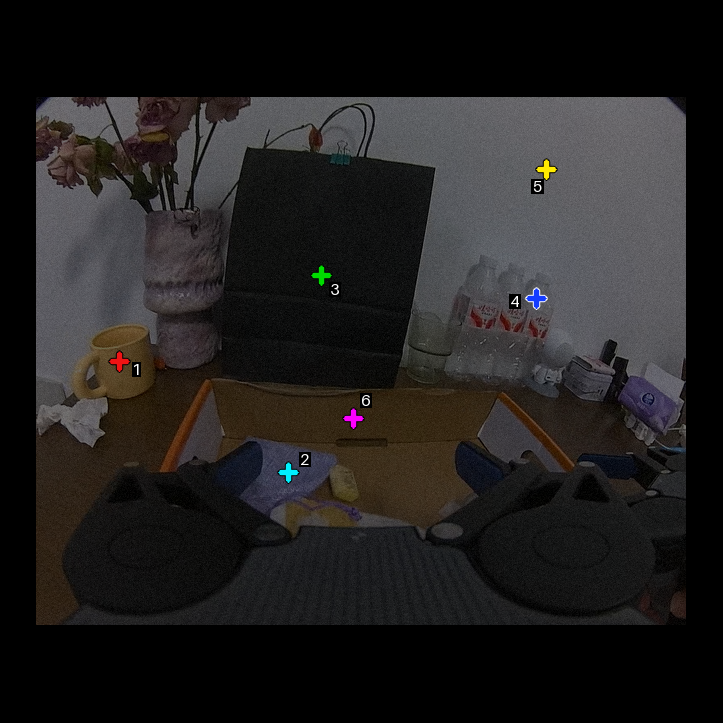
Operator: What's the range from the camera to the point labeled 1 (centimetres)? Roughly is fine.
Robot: The point labeled 1 sits about 30 cm away.
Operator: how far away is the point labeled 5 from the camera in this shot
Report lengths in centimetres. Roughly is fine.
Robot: I'd say 41 cm.
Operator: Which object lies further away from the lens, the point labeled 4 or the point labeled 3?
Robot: The point labeled 4 is more distant.
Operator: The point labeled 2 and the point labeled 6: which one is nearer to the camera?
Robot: the point labeled 2
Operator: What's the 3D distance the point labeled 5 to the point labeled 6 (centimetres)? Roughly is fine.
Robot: Roughly 58 cm.
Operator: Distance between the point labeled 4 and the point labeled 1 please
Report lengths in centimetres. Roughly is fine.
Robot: I get 67 cm.
